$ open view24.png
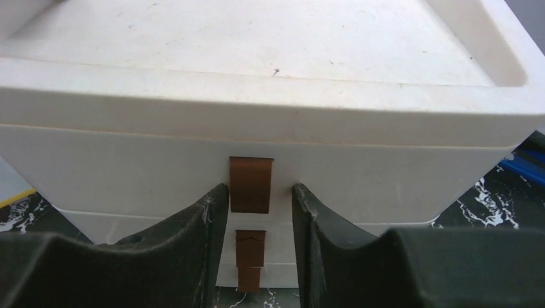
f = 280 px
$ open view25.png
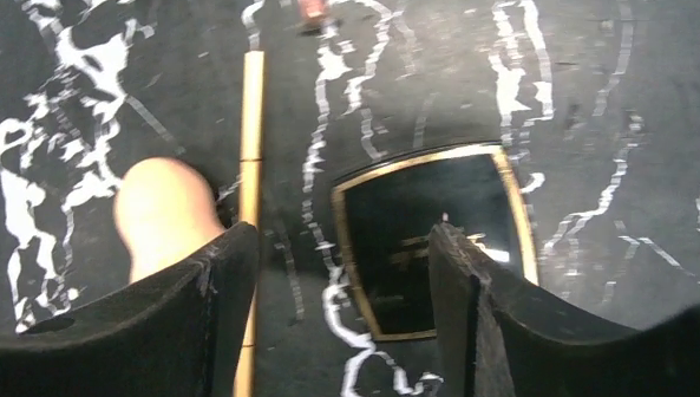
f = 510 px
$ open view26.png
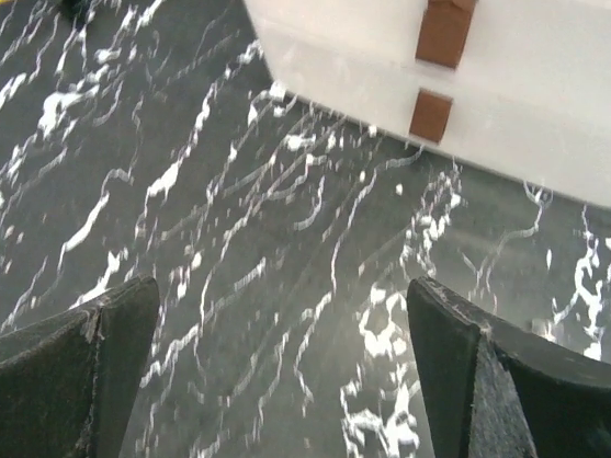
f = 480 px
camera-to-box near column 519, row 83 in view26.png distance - 9.1 inches.
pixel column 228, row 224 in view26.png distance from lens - 13.1 inches.
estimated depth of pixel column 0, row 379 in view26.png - 2.8 inches.
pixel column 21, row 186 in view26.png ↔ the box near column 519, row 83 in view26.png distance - 14.1 inches.
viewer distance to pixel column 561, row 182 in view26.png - 11.4 inches.
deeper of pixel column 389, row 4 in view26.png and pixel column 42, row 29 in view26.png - Pixel column 42, row 29 in view26.png.
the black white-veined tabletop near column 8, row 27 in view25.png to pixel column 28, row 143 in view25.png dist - 1.8 inches.
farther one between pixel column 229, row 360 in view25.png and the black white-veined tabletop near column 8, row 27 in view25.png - The black white-veined tabletop near column 8, row 27 in view25.png.
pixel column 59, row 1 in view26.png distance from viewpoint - 15.8 inches.
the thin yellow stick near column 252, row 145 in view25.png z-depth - 7.5 inches.
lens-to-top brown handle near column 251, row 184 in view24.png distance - 5.4 inches.
